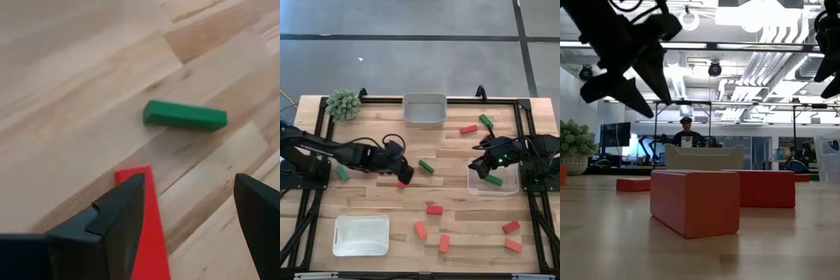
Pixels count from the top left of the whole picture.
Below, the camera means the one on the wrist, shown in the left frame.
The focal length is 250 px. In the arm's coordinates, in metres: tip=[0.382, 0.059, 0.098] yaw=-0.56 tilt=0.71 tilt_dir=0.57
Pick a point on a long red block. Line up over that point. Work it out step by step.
Long red block: pixel (148, 234)
Spot straight below the gripper: (139, 199)
Gap right in the picture ~ 0.006 m
Gap up in the picture ~ -0.027 m
Picture right, in the arm's axes = (cos(yaw), sin(yaw)) = (cos(-0.56), sin(-0.56)) = (0.847, -0.531)
Picture up, in the arm's axes = (-sin(yaw), cos(yaw)) = (0.531, 0.847)
Move = gap right * picture right + gap up * picture up = 0.006 * (0.847, -0.531) + (-0.027) * (0.531, 0.847) = (-0.009, -0.026) m
New position = tip + move = (0.382, 0.059) + (-0.009, -0.026) = (0.373, 0.033) m
Distance to move = sqrt((-0.009)**2 + (-0.026)**2) = 0.028 m
Lined up before moving (within 0.02 m)? 0.028 >= 0.02, so no
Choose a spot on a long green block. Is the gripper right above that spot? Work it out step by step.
Long green block: pixel (185, 116)
Spot straight below the gripper: (139, 199)
Gap right in the picture ~ 0.032 m
Gap up in the picture ~ 0.069 m
Picture right, in the arm's axes = (cos(yaw), sin(yaw)) = (cos(-0.56), sin(-0.56)) = (0.847, -0.531)
Picture up, in the arm's axes = (-sin(yaw), cos(yaw)) = (0.531, 0.847)
Move = gap right * picture right + gap up * picture up = 0.032 * (0.847, -0.531) + 0.069 * (0.531, 0.847) = (0.064, 0.041) m
New position = tip + move = (0.382, 0.059) + (0.064, 0.041) = (0.446, 0.100) m
Distance to move = sqrt(0.064**2 + 0.041**2) = 0.076 m
Lined up (within 0.02 m)? 0.076 >= 0.02, so no
